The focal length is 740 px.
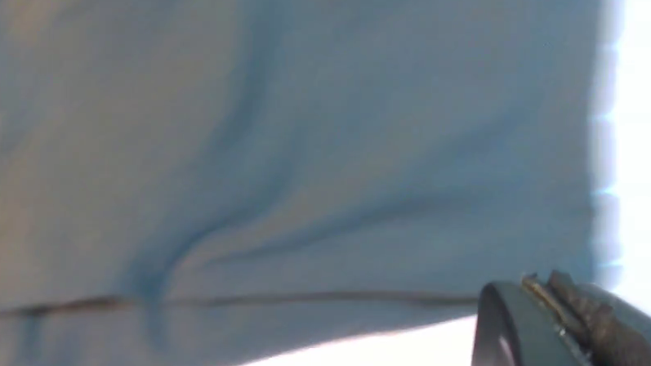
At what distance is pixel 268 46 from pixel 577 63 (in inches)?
7.25

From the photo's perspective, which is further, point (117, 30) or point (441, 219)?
point (441, 219)

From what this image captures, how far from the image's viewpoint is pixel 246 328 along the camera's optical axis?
0.968ft

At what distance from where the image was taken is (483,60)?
1.210 feet

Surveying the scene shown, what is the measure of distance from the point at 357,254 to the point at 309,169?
0.04 metres

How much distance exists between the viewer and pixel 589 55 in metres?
0.41

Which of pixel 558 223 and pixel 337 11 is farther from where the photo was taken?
pixel 558 223

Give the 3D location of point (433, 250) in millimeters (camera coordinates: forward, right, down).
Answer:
(349, 50, 31)

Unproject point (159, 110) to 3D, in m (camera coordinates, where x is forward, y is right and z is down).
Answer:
(0.277, -0.063, -0.028)

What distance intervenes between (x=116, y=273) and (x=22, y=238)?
36mm

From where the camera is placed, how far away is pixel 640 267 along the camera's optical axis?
0.43 meters

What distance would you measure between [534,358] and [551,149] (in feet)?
1.03

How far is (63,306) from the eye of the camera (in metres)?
0.26

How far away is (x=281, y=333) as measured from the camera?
0.30 m

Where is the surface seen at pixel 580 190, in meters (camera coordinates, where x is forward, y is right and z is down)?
(0.407, 0.134, 0.004)

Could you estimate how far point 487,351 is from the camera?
115 millimetres

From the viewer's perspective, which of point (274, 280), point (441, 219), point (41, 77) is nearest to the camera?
point (41, 77)

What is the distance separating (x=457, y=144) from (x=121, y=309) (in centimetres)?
17.8

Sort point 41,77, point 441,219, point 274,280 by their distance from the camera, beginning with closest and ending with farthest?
point 41,77 < point 274,280 < point 441,219

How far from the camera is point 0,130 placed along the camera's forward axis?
0.804 feet

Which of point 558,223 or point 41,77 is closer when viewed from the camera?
point 41,77

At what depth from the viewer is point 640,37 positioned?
1.436ft

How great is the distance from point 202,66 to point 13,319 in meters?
0.12
